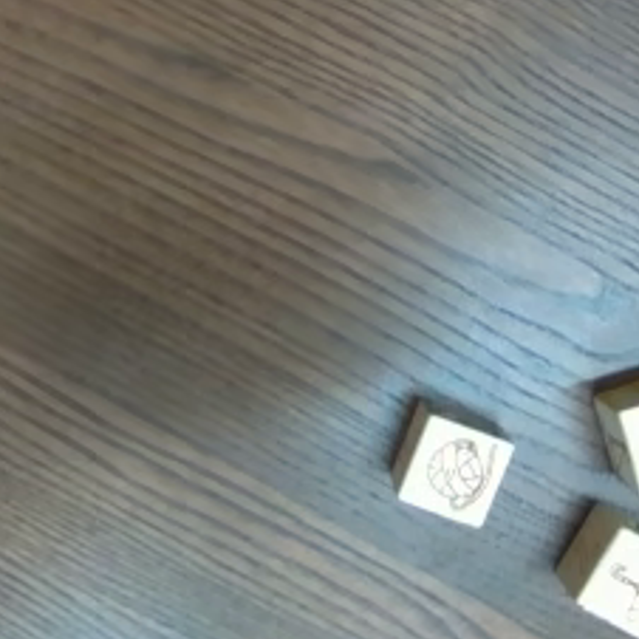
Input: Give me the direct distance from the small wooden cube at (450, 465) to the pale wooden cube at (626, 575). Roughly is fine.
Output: Straight-line distance, the small wooden cube at (450, 465) to the pale wooden cube at (626, 575): 7 centimetres.
